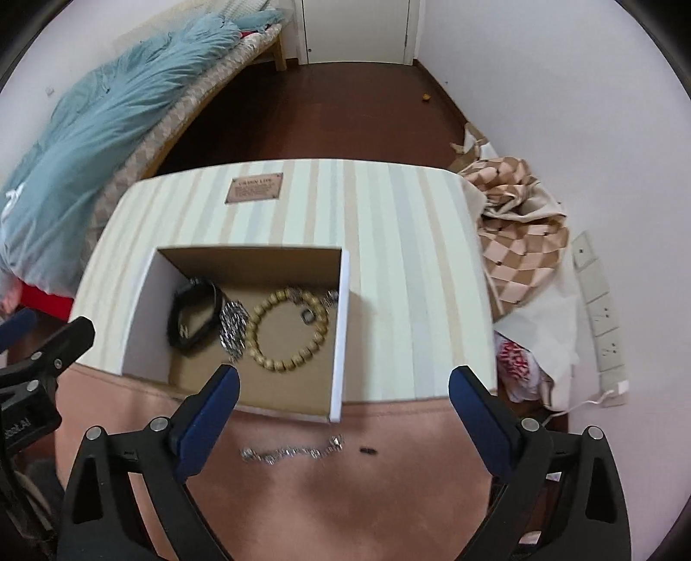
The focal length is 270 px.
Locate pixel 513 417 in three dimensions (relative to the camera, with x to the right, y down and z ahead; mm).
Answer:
(56, 41, 67)

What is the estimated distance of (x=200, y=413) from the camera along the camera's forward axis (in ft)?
0.235

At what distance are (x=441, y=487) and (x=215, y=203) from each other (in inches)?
16.10

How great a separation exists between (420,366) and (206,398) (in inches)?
7.47

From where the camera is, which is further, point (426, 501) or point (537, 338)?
point (537, 338)

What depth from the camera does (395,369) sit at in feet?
0.738

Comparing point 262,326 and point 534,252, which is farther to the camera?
point 534,252

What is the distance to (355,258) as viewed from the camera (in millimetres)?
270

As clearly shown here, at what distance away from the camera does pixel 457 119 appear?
1.125 metres

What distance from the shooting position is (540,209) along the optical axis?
1.647ft

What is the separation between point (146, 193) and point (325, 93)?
141.8 cm

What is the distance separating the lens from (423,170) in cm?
32.8

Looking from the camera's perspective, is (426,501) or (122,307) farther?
(122,307)

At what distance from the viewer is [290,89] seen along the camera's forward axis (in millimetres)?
1323

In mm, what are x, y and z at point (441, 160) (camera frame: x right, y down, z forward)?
(423, -579, 999)

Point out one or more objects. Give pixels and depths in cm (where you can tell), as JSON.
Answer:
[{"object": "pink suede cloth", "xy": [346, 509], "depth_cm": 17.3}, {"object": "silver link bracelet", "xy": [291, 452]}, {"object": "wooden bead bracelet", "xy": [287, 330]}, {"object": "bunched silver chain", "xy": [233, 330]}, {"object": "black band", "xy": [194, 317]}, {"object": "open cardboard box", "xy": [339, 328], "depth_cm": 16.7}]

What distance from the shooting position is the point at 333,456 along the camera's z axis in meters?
0.195

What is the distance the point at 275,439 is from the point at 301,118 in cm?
140.5
